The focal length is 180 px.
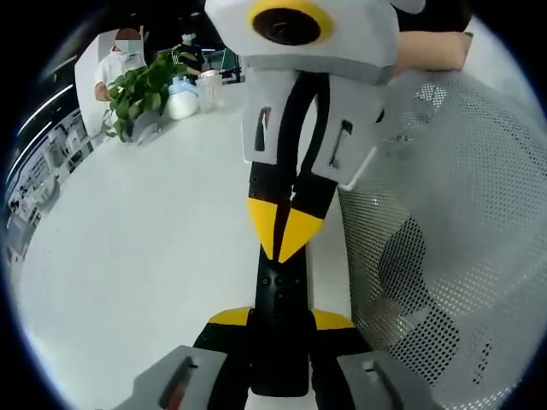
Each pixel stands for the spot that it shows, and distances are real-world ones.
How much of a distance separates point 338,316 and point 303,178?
0.266 ft

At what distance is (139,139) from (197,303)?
50.5 centimetres

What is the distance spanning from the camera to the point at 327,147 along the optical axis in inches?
3.55

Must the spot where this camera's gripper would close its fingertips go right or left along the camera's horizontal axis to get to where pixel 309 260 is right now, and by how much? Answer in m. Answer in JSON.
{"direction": "right", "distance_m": 0.026}

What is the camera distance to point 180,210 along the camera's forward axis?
19.3 cm

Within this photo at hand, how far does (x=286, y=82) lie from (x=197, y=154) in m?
0.255

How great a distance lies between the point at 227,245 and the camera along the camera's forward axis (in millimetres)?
164

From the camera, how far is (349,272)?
14.6 cm

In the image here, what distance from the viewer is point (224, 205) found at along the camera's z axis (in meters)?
0.198

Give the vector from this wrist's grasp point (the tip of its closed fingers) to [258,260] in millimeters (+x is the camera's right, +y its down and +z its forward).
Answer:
(-18, -15, 30)

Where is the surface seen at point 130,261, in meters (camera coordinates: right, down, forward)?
(-0.170, 0.047, 0.144)

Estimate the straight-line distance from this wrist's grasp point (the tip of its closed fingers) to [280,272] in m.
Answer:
0.014

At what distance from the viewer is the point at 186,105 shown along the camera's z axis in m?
0.432

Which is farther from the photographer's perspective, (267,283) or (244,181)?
(244,181)

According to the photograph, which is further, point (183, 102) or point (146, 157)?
point (183, 102)

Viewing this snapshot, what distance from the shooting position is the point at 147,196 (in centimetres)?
21.4

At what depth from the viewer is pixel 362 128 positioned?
0.262 ft

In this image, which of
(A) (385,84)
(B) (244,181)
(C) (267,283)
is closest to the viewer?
(A) (385,84)

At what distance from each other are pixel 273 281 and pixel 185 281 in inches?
3.22

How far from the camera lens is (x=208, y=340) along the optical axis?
6.4 centimetres

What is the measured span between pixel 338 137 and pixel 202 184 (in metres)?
0.195

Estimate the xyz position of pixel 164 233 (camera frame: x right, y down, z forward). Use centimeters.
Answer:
(-13.2, 1.5, 17.1)

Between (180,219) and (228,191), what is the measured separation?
0.221 ft

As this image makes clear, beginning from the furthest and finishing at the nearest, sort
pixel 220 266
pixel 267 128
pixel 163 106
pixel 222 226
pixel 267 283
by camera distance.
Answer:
pixel 163 106, pixel 222 226, pixel 220 266, pixel 267 283, pixel 267 128

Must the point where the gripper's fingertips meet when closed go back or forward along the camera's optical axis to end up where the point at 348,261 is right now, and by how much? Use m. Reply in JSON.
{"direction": "forward", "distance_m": 0.029}

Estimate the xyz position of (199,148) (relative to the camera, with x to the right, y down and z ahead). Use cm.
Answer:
(-15.7, -13.6, 29.8)

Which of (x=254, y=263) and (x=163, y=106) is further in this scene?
(x=163, y=106)
